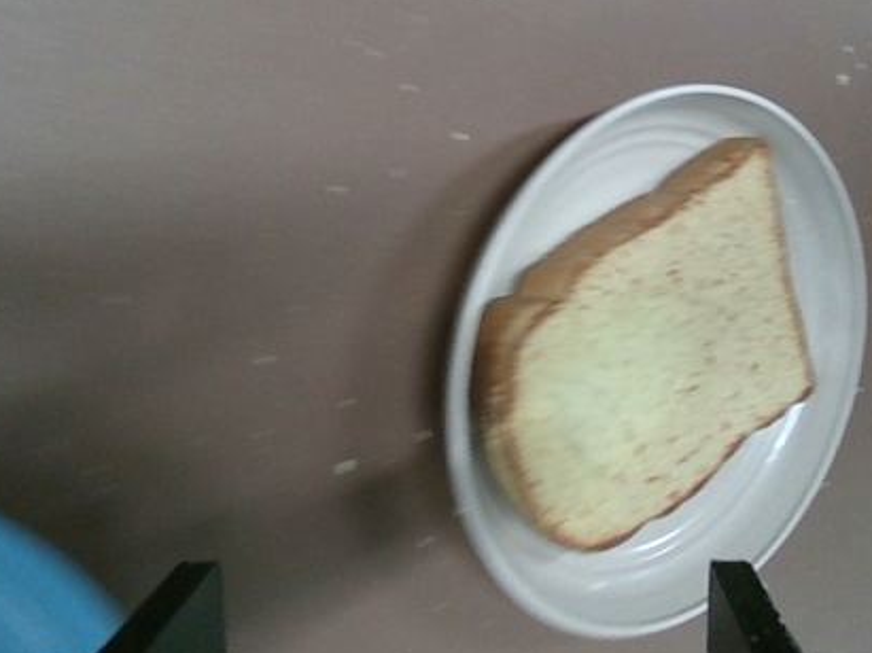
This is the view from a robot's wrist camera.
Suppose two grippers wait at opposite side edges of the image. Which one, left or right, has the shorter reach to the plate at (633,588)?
right
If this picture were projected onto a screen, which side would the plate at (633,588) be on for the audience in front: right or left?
right
